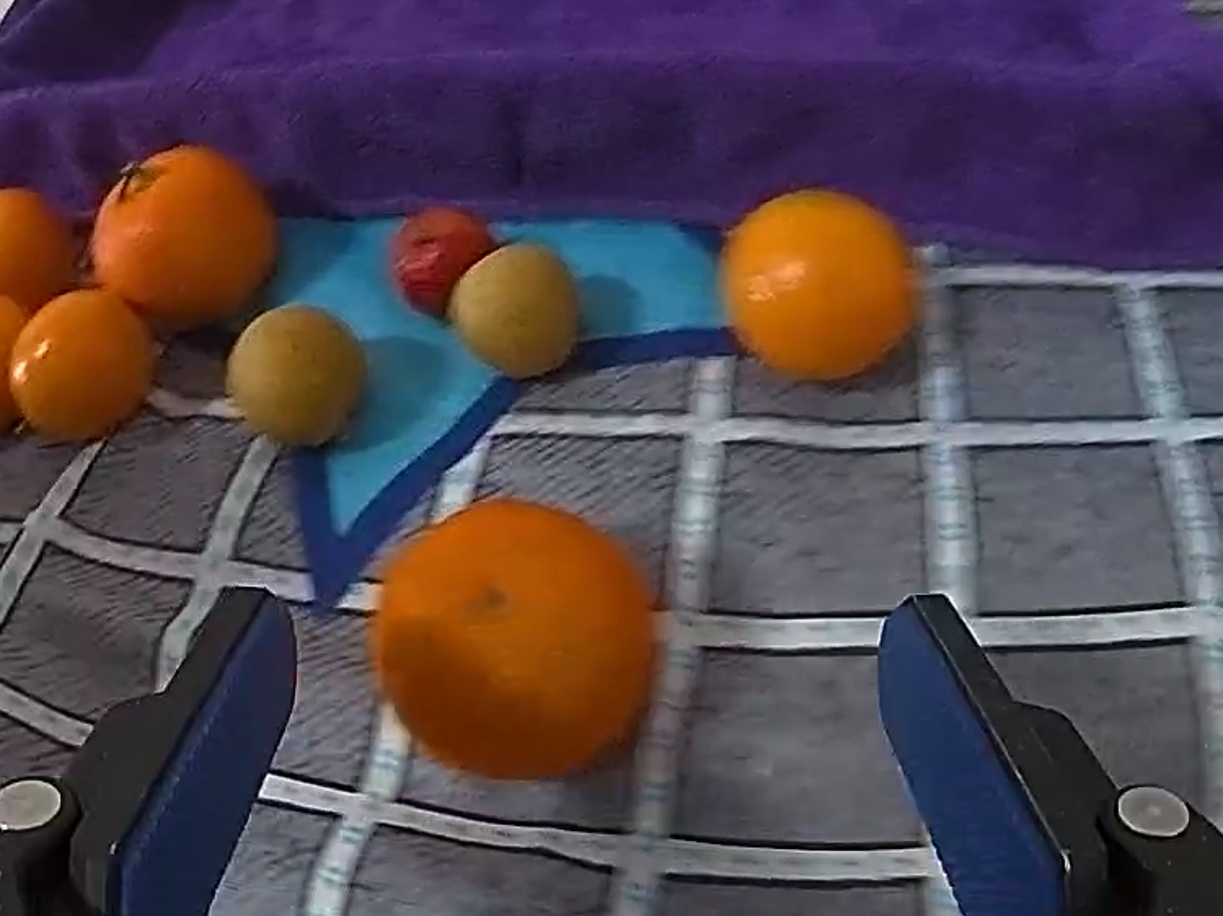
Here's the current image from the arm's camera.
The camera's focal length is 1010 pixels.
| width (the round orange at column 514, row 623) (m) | 0.039 |
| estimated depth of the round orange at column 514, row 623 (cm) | 12.9 |
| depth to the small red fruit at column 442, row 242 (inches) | 7.8 |
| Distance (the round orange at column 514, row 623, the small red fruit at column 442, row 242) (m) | 0.092 |
